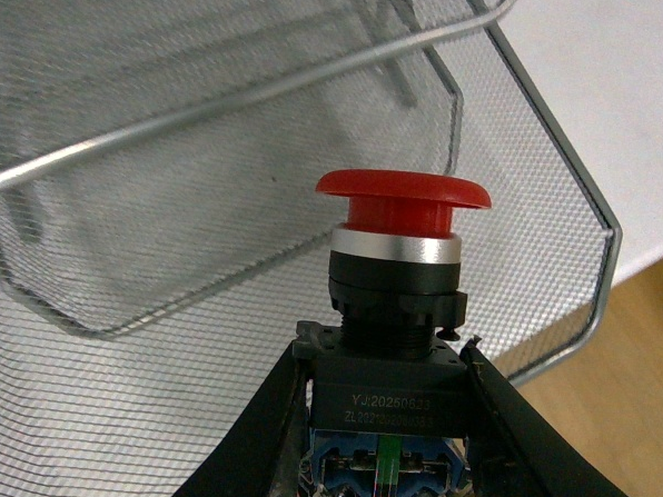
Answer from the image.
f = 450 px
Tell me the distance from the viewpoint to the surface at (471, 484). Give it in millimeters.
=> 87 millimeters
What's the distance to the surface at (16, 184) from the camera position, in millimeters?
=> 147 millimeters
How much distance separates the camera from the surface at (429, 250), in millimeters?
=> 87 millimeters
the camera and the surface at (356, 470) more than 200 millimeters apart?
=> nope
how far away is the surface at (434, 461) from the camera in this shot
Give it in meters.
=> 0.09 meters
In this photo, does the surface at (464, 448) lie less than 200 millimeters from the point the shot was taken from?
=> yep
